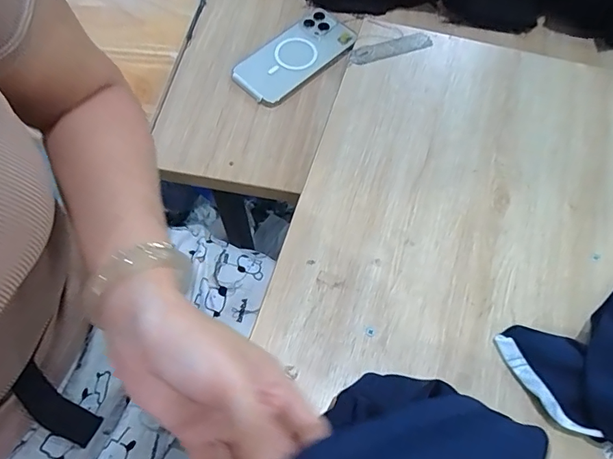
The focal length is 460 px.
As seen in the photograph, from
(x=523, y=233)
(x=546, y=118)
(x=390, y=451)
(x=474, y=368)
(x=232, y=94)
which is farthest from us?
(x=232, y=94)

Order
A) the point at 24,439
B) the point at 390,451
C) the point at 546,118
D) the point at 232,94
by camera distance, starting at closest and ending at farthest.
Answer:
1. the point at 390,451
2. the point at 24,439
3. the point at 546,118
4. the point at 232,94

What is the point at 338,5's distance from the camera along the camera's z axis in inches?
24.71

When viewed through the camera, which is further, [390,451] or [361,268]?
[361,268]

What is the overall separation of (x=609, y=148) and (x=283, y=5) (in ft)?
1.398

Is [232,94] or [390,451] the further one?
[232,94]

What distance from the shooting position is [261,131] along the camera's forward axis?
541 mm

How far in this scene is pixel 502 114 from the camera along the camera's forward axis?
19.81 inches

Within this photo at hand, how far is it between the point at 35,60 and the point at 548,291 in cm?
45.3

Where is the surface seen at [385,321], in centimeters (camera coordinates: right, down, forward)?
(7.0, 8.2, 40.6)

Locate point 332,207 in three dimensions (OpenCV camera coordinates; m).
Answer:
(0.025, -0.021, 0.447)

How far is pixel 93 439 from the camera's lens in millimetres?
363

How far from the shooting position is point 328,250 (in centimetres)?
43.0

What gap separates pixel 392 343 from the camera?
397mm

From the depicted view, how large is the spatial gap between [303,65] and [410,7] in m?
0.177

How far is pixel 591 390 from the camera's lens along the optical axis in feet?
1.162

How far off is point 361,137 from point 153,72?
0.277 meters

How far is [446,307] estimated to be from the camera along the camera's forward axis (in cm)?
41.4

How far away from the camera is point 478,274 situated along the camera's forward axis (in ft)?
1.400

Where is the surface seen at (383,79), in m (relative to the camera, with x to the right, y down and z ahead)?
(0.089, -0.172, 0.528)

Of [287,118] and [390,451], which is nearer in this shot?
[390,451]

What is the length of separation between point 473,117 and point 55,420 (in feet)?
1.579

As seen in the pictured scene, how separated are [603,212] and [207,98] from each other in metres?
0.448
